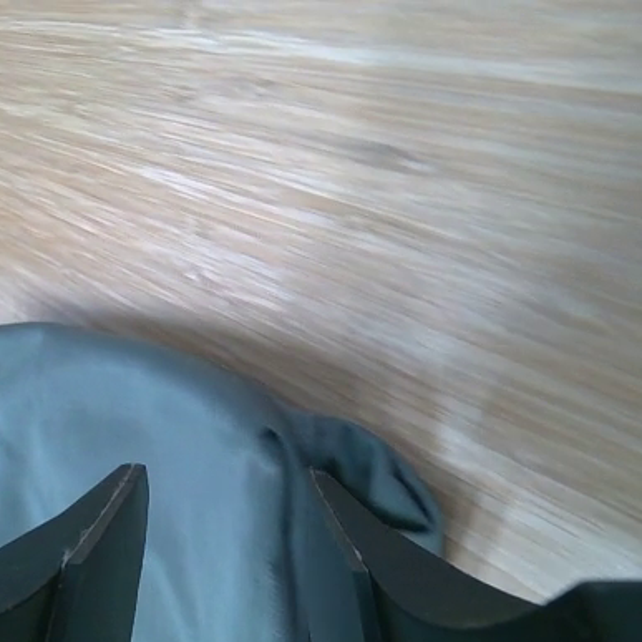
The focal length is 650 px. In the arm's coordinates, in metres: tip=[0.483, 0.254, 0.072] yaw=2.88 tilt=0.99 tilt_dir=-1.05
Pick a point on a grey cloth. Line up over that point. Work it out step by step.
Grey cloth: pixel (57, 405)
Spot straight below the gripper: (338, 438)
Offset right in the image ~ -0.120 m
Offset up in the image ~ -0.010 m (as if seen from straight overhead; perspective puts the point's pixel above the landing spot)
Image right, in the arm's axes = (cos(yaw), sin(yaw)) = (cos(2.88), sin(2.88)) = (-0.966, 0.259)
Image up, in the arm's axes = (-sin(yaw), cos(yaw)) = (-0.259, -0.966)
Move = offset right * image right + offset up * image up = -0.120 * (-0.966, 0.259) + (-0.010) * (-0.259, -0.966) = (0.119, -0.021) m
Goal = tip + move = (0.483, 0.254) + (0.119, -0.021) = (0.602, 0.233) m
Length of the move = sqrt(0.119**2 + (-0.021)**2) = 0.121 m
Lined up already (within 0.02 m)? 0.121 >= 0.02, so no
